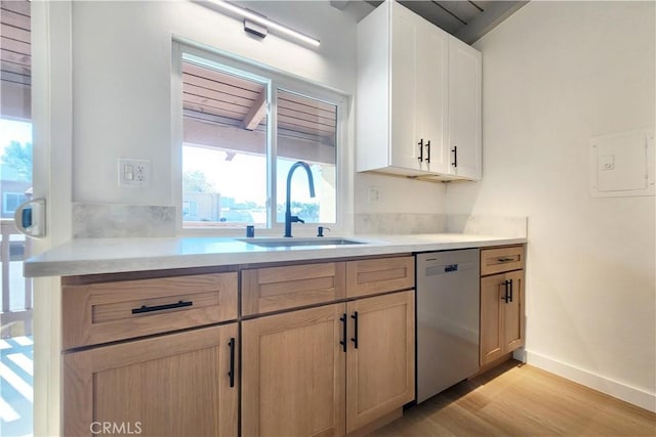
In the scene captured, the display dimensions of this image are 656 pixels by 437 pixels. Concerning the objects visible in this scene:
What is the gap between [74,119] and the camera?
4.12 feet

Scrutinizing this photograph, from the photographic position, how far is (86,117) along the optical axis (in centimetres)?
128

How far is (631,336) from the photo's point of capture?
1.67m

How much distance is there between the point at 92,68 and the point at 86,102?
0.51 feet

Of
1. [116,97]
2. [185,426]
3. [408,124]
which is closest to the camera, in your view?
[185,426]

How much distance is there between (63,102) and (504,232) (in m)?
2.68

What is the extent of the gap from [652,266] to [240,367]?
7.03 feet

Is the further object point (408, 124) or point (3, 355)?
point (408, 124)

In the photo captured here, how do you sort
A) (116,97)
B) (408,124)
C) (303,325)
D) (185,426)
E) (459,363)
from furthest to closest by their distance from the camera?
(408,124) → (459,363) → (116,97) → (303,325) → (185,426)

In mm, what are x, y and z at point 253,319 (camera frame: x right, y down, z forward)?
(-254, 346, 1017)

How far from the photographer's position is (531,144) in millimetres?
2102

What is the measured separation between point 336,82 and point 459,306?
5.26ft

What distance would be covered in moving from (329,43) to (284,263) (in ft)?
5.26

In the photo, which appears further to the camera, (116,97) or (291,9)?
(291,9)

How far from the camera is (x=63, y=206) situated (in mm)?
1222

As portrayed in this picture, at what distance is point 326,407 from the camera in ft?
3.88

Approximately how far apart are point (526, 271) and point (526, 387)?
755 millimetres

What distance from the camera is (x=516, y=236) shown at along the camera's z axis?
84.8 inches

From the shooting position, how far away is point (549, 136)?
79.0 inches

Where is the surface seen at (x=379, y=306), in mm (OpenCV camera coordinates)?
(233, 397, 1342)

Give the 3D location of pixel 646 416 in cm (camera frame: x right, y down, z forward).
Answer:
(166, 103, 155)

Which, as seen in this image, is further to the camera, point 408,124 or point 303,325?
point 408,124

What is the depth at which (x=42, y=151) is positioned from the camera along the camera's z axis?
1193 millimetres
